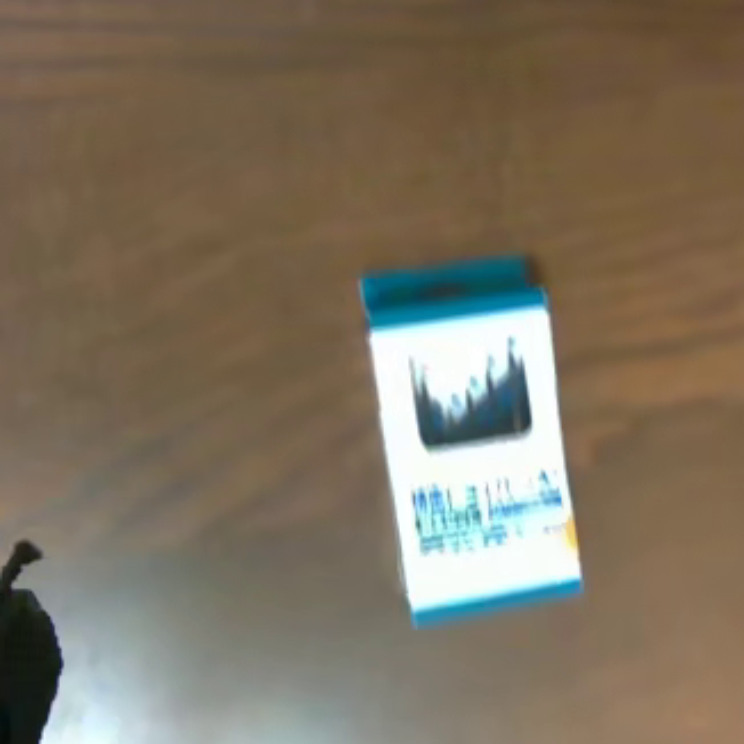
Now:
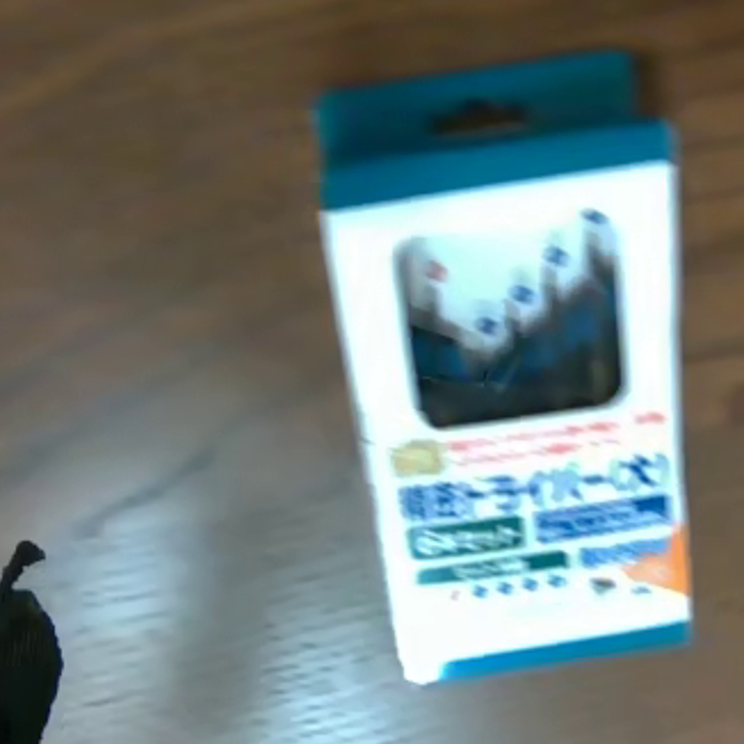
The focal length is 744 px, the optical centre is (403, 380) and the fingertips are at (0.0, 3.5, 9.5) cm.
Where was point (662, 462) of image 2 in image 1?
[557, 475]
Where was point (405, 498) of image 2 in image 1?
[413, 495]
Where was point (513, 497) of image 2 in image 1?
[475, 493]
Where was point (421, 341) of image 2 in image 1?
[420, 405]
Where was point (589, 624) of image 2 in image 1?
[522, 577]
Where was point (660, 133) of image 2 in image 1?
[541, 294]
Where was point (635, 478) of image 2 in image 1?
[542, 485]
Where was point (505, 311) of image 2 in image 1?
[464, 391]
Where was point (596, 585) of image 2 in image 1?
[525, 549]
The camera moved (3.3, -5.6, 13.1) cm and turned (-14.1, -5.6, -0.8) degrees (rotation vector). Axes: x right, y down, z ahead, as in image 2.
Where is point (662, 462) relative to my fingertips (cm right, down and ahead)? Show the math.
Match in image 1: (557, 475)
Lens distortion: small
Without the rotation = (557, 475) rotated by (14.1, 5.6, 0.8) degrees = (635, 294)
Parallax in y = 294 - 462 = -168 px
Pixels from centre = 294 - 380 = -86 px
Depth = (focal length × move down - pixels from centre × move ahead) / parallax = (744 × (-5.6) - (-86) × 13.1) / (-168) = (-4166.4 - (-1126.6)) / (-168) = -3039.8 / (-168) = 18.1 cm
Right of the camera = (x - centre x) × depth / focal length = (662 - 403) × 18.1 / 744 = 6.3 cm
Down from the camera = (y - centre y) × depth / focal length = (462 - 380) × 18.1 / 744 = 2.0 cm
From the fingertips = (right, down, depth) - fingertips = (6.3, 2.0, 18.1) - (0.0, 3.5, 9.5) = (6.3, -1.5, 8.6) cm
Would closing now pinch that exact spot? no
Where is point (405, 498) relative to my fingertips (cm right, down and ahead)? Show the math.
Match in image 1: (413, 495)
Lens distortion: small
Without the rotation = (413, 495) rotated by (14.1, 5.6, 0.8) degrees = (486, 311)
Parallax in y = 311 - 498 = -187 px
Pixels from centre = 311 - 380 = -69 px
Depth = (focal length × move down - pixels from centre × move ahead) / parallax = (744 × (-5.6) - (-69) × 13.1) / (-187) = (-4166.4 - (-903.9)) / (-187) = -3262.5 / (-187) = 17.4 cm
Right of the camera = (x - centre x) × depth / focal length = (405 - 403) × 17.4 / 744 = 0.0 cm
Down from the camera = (y - centre y) × depth / focal length = (498 - 380) × 17.4 / 744 = 2.8 cm
From the fingertips = (right, down, depth) - fingertips = (0.0, 2.8, 17.4) - (0.0, 3.5, 9.5) = (0.0, -0.7, 7.9) cm
Would closing now pinch that exact spot? no
